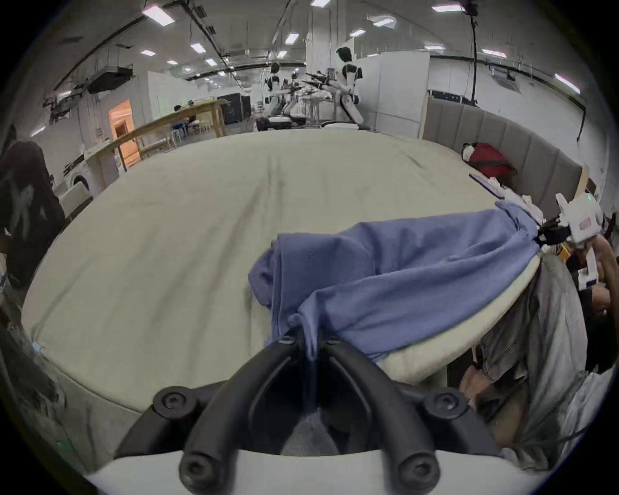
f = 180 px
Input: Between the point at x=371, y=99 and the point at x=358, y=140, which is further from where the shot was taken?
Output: The point at x=371, y=99
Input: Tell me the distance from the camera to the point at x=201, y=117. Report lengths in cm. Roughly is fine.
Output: Around 497 centimetres
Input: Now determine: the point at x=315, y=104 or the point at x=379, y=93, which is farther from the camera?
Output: The point at x=315, y=104
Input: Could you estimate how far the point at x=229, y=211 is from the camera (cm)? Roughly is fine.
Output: Around 23 centimetres
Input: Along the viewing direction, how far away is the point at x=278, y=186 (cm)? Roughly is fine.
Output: Around 29 centimetres
